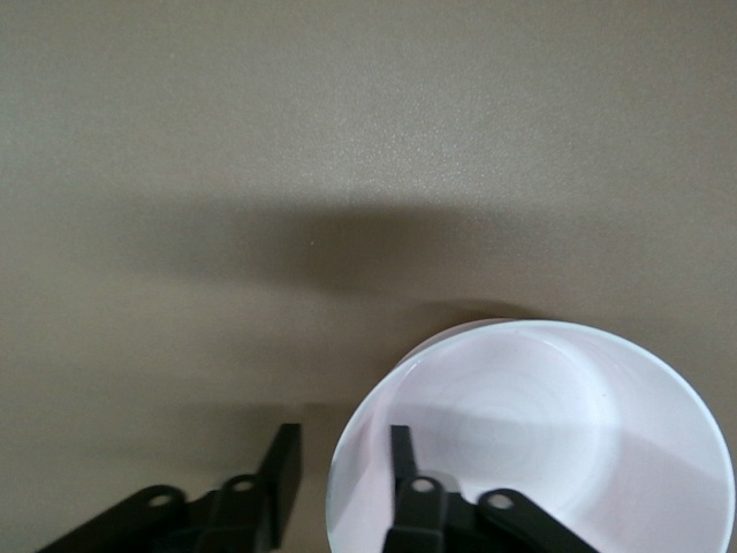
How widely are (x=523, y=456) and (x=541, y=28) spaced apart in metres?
0.16

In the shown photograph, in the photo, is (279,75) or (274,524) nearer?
(274,524)

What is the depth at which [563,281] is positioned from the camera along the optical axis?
6.54 inches

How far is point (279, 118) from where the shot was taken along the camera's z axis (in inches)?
6.29

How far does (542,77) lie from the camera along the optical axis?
15.4 cm

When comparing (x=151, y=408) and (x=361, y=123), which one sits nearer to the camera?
(x=361, y=123)

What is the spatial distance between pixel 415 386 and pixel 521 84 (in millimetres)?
116

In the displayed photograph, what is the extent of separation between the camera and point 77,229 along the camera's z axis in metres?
0.17

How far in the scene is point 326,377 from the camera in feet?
0.58

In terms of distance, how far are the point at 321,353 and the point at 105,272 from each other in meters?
0.09

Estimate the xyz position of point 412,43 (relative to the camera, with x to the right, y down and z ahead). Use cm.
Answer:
(1.4, -8.3, 15.4)

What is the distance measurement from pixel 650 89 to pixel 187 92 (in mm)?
163

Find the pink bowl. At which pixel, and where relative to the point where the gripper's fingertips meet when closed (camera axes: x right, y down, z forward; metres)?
(542,442), offset (0.076, 0.000, 0.007)

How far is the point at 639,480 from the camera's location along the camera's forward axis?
0.16 meters

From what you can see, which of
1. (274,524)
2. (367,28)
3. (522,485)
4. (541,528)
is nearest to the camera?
(541,528)

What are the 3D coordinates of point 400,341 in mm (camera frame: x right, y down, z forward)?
(11, 23, 173)

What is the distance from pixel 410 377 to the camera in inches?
6.77

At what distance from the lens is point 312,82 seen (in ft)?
0.52
